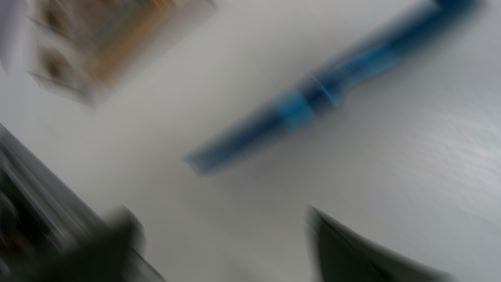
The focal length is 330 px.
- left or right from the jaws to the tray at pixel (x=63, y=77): left
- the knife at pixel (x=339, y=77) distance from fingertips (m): 0.136
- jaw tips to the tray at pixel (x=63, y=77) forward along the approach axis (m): 0.267
